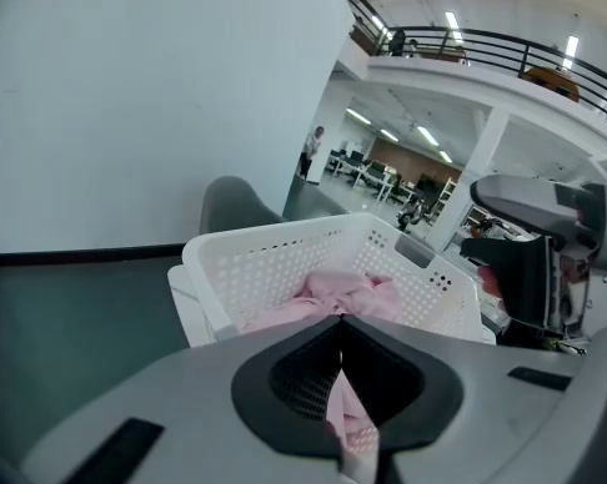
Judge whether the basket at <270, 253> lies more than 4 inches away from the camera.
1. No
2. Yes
2.
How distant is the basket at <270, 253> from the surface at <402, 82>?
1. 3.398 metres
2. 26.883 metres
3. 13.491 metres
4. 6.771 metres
1.
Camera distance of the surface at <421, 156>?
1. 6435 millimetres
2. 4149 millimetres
2.
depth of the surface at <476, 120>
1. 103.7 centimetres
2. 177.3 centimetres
2.
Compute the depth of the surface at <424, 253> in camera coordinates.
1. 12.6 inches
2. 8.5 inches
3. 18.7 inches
1.
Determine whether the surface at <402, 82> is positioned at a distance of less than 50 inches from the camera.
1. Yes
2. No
2.
